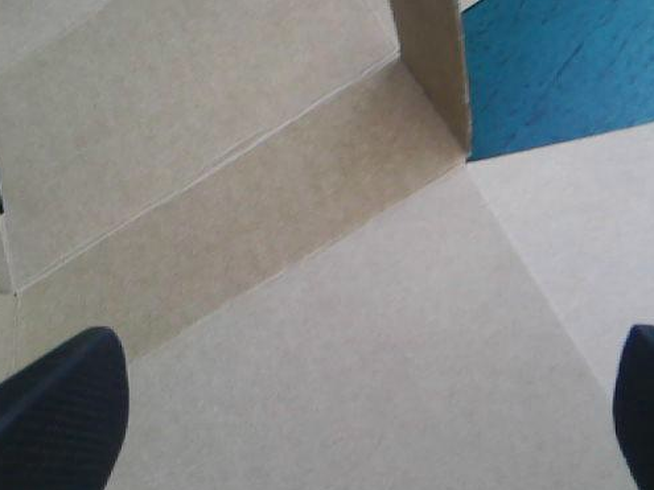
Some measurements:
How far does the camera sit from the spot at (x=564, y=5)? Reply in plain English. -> The camera is 34.5 cm from the spot at (x=564, y=5).
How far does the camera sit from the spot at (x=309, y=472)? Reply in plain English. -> The camera is 31.8 cm from the spot at (x=309, y=472).
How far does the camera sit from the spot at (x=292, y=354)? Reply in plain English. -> The camera is 33.7 cm from the spot at (x=292, y=354).
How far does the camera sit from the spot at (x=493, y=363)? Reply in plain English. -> The camera is 30.1 cm from the spot at (x=493, y=363).
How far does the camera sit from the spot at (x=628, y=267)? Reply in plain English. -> The camera is 29.3 cm from the spot at (x=628, y=267).
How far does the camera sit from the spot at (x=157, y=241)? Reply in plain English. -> The camera is 38.9 cm from the spot at (x=157, y=241).
